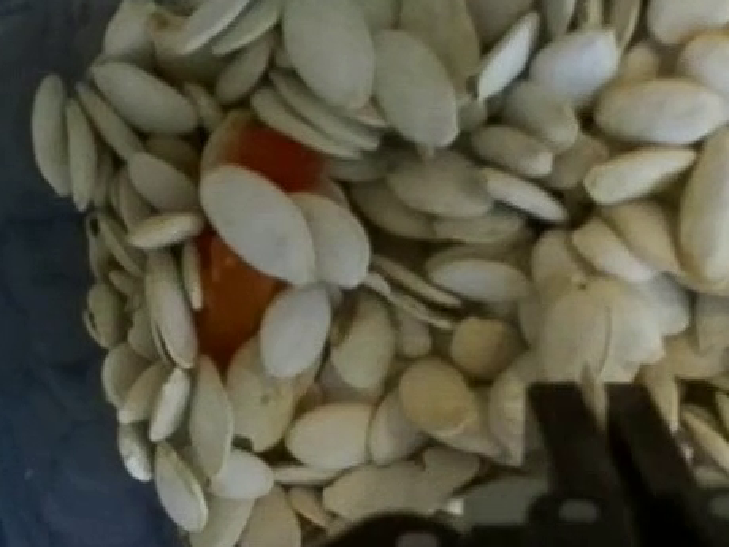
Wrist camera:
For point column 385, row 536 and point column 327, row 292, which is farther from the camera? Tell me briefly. I'd go with point column 327, row 292.
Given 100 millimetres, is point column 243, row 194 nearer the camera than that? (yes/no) no
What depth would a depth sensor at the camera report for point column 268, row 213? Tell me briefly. It's about 184 millimetres away.
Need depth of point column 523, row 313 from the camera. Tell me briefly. 193 millimetres from the camera.
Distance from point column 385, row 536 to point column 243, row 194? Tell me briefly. My estimate is 80 millimetres.
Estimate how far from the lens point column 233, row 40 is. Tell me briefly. 180 millimetres, roughly.
